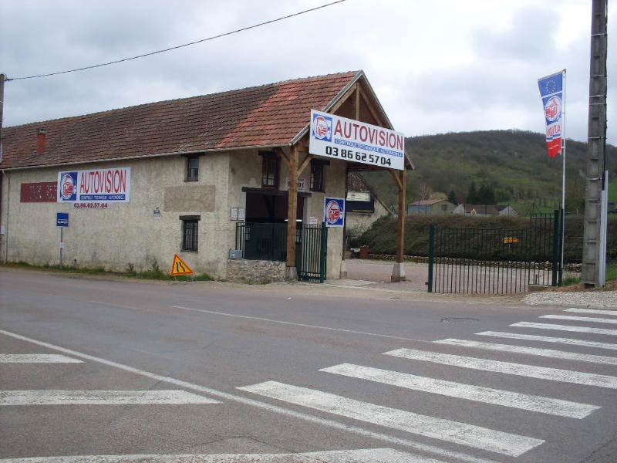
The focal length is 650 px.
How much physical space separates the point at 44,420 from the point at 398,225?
21054 mm

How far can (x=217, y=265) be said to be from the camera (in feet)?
77.3

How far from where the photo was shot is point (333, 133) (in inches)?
867

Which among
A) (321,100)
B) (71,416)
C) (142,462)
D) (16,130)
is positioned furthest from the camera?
(16,130)

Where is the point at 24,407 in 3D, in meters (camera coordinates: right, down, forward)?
(-2.78, 1.72, 6.37)

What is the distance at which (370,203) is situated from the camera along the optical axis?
157 ft

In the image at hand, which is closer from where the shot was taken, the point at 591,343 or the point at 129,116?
the point at 591,343

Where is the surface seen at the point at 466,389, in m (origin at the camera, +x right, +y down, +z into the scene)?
(1.75, 1.74, 7.19)

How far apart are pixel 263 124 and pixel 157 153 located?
4894mm

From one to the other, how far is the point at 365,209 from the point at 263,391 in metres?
41.2

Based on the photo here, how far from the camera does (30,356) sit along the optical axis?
883 cm

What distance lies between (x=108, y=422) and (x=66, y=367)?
2.62 meters

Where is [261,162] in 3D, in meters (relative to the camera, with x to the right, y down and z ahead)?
(-1.75, -2.58, 24.34)

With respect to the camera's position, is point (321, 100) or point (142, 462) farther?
point (321, 100)

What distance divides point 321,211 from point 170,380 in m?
18.7

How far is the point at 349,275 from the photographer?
1099 inches

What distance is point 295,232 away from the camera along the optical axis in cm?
2281

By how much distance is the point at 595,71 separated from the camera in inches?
634

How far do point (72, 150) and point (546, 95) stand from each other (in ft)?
71.1

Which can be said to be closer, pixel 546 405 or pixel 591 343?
pixel 546 405

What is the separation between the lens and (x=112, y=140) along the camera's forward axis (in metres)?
29.2

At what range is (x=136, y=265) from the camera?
2688 cm

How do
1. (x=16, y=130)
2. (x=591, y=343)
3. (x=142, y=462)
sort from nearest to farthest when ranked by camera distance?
(x=142, y=462) < (x=591, y=343) < (x=16, y=130)
